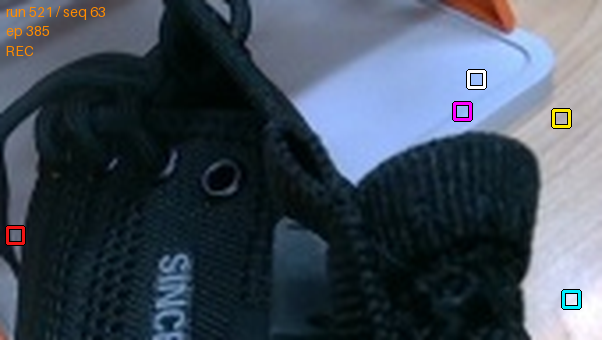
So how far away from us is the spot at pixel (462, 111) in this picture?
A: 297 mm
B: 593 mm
A

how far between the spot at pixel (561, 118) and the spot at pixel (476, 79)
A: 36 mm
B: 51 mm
A

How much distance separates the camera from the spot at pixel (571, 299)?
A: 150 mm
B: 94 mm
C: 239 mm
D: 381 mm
C

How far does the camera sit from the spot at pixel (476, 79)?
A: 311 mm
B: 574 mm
A

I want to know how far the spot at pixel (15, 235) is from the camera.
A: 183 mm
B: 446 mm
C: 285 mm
C

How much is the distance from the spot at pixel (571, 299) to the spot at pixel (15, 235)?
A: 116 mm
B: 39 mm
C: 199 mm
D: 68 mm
C

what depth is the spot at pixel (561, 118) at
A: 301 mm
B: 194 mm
A

